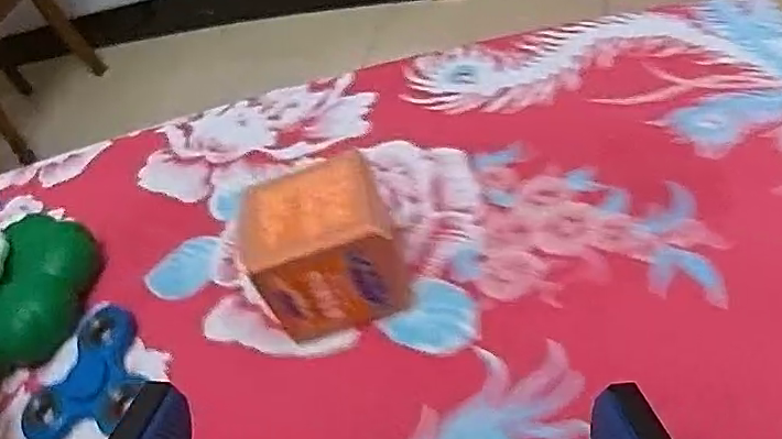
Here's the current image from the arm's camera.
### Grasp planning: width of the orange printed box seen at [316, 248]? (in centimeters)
Around 5.0 cm.

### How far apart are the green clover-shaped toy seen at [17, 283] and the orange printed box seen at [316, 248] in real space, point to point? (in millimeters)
Around 173 mm.

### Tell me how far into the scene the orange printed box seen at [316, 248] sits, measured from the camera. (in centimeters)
Around 21.7 cm.

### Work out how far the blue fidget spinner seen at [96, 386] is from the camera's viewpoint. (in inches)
Around 9.9 in.

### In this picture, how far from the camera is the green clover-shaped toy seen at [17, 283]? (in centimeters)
Around 28.9 cm.

